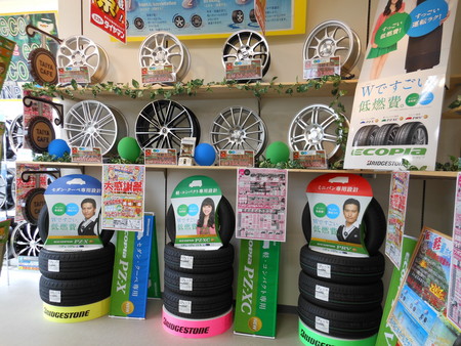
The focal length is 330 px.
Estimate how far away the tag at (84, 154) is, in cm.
268.4
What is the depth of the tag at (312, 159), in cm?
254.6
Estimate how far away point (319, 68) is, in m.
2.29
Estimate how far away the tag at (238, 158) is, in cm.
241.7
